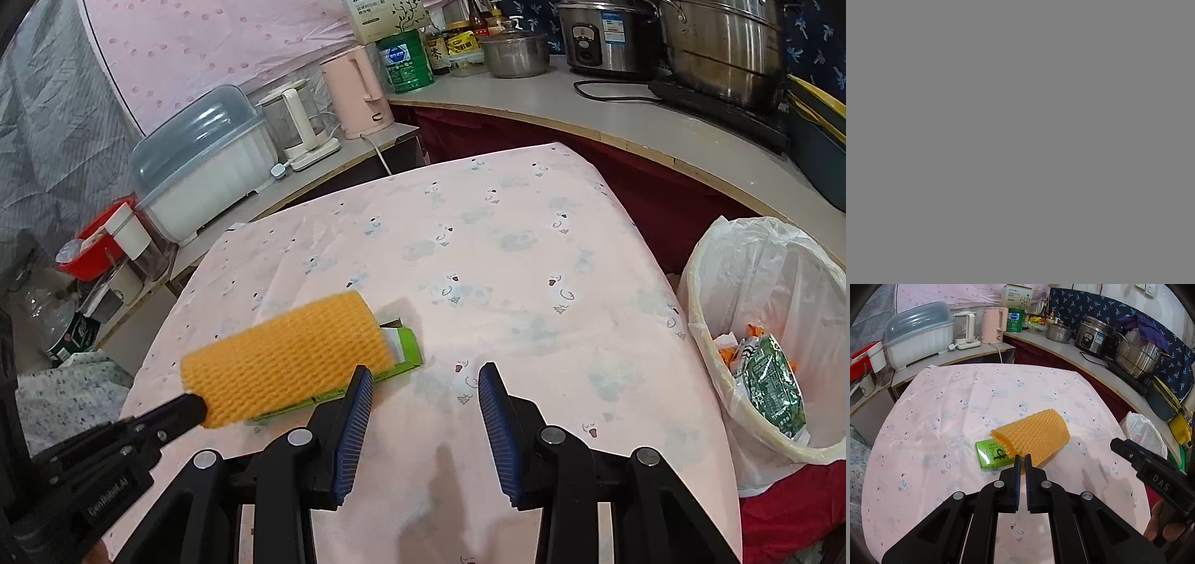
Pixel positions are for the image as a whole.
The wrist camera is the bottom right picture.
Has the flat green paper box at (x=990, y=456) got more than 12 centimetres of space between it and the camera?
yes
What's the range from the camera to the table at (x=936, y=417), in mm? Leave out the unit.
254
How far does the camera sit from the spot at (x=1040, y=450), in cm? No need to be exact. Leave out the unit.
15
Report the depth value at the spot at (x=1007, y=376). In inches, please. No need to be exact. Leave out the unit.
15
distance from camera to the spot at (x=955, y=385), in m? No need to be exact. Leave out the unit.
0.34
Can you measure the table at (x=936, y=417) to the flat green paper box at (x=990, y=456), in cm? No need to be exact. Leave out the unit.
17
